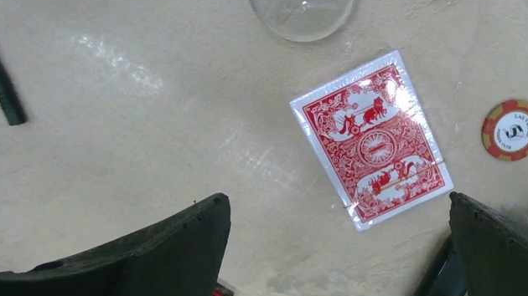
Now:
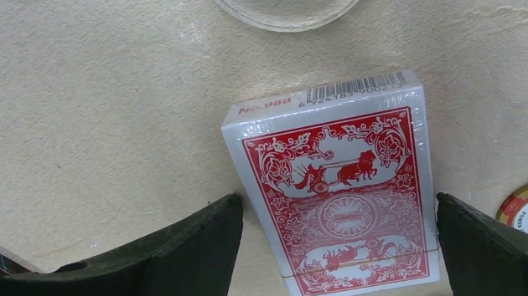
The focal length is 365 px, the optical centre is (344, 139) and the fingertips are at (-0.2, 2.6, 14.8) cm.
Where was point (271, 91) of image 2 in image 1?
[312, 82]
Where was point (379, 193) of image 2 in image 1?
[392, 126]
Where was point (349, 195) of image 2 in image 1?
[374, 131]
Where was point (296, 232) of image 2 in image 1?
[346, 167]
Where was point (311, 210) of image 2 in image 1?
[352, 148]
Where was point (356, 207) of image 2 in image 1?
[380, 139]
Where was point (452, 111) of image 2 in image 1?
[425, 68]
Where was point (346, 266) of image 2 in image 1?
[386, 188]
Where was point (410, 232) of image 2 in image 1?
[420, 151]
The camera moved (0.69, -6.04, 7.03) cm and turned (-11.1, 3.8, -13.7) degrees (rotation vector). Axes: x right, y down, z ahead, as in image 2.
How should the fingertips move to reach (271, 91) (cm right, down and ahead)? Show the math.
Match in image 1: (312, 82)
Lens distortion: small
With the camera's turn undone = (312, 82) rotated by (11.1, -3.8, 13.7) degrees = (309, -3)
Shift in y = -3 - 91 = -94 px
Pixels from centre = -3 - 139 = -142 px
Depth = (focal length * move down - pixels from centre * move ahead) / shift = (365 * (-6.04) - (-142) * 7.03) / (-94) = (-2204.6 - (-998.26)) / (-94) = -1206.34 / (-94) = 12.8 cm
Right of the camera = (x - centre x) * depth / focal length = (271 - 344) * 12.8 / 365 = -2.6 cm
Down from the camera = (y - centre y) * depth / focal length = (91 - 139) * 12.8 / 365 = -1.7 cm
From the fingertips = (right, down, depth) - fingertips = (-2.6, -1.7, 12.8) - (-0.2, 2.6, 14.8) = (-2.4, -4.3, -2.0) cm
Between the fingers? no
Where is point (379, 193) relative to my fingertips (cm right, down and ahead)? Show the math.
Match in image 1: (392, 126)
Lens distortion: small
With the camera's turn undone = (392, 126) rotated by (11.1, -3.8, 13.7) degrees = (379, 64)
Shift in y = 64 - 193 = -129 px
Pixels from centre = 64 - 139 = -75 px
Depth = (focal length * move down - pixels from centre * move ahead) / shift = (365 * (-6.04) - (-75) * 7.03) / (-129) = (-2204.6 - (-527.25)) / (-129) = -1677.35 / (-129) = 13.0 cm
Right of the camera = (x - centre x) * depth / focal length = (379 - 344) * 13.0 / 365 = 1.2 cm
Down from the camera = (y - centre y) * depth / focal length = (193 - 139) * 13.0 / 365 = 1.9 cm
From the fingertips = (right, down, depth) - fingertips = (1.2, 1.9, 13.0) - (-0.2, 2.6, 14.8) = (1.4, -0.7, -1.8) cm
Between the fingers? no
